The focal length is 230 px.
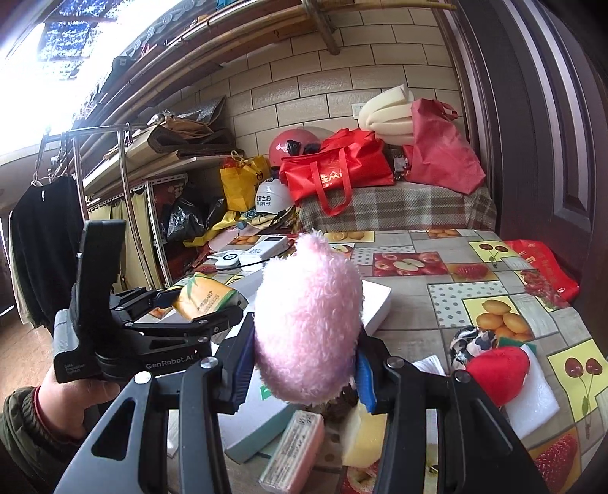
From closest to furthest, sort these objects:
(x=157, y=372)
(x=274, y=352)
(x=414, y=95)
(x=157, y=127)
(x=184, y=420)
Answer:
(x=184, y=420)
(x=274, y=352)
(x=157, y=372)
(x=157, y=127)
(x=414, y=95)

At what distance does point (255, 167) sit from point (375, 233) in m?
0.694

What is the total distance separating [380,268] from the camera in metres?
0.479

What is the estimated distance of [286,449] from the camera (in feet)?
0.422

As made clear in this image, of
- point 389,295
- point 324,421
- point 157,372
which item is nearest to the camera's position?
point 157,372

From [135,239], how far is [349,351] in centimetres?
107.0

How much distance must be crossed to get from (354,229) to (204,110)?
1040 millimetres

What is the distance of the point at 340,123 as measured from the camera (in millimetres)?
1008

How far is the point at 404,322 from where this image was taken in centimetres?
31.2

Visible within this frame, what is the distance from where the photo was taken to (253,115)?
1113mm

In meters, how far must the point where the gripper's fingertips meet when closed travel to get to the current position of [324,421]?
0.140

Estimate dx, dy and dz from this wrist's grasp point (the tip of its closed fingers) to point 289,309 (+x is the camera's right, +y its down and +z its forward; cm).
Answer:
(-0.6, -1.7, -4.1)

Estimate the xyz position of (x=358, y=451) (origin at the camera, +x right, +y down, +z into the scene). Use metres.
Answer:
(0.040, 0.136, 0.119)

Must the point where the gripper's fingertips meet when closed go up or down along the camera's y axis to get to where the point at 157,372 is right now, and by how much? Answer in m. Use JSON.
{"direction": "down", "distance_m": 0.040}

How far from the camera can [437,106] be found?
64.4cm

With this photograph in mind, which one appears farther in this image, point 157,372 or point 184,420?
point 157,372

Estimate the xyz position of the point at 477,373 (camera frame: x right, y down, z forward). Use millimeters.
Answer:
(148, 98, 138)

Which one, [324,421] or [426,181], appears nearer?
[324,421]

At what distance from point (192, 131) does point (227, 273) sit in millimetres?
823

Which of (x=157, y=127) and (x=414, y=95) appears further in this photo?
(x=414, y=95)

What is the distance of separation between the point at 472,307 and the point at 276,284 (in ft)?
1.176

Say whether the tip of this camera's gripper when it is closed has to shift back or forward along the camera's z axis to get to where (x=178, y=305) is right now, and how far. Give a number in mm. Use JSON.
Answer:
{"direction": "forward", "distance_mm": 95}

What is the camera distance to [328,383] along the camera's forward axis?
3.43 inches

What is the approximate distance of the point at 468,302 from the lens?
0.313 metres

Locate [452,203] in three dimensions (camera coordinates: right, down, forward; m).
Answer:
(0.502, -0.178, 0.647)

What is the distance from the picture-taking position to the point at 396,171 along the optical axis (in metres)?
0.871

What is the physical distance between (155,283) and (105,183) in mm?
683
